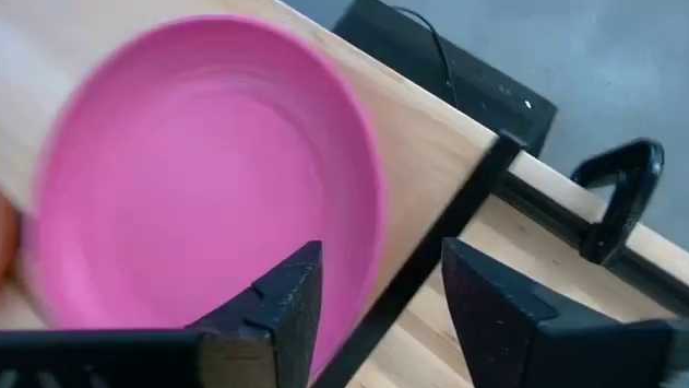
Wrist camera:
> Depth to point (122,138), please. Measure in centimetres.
20.2 centimeters
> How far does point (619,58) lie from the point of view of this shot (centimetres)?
100.5 centimeters
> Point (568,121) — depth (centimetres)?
102.0 centimeters
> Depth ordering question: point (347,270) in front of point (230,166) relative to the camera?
yes
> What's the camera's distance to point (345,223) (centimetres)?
17.1 centimeters
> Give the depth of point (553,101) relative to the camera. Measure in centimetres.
103.5 centimeters
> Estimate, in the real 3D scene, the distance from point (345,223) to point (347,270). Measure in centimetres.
2.2 centimeters
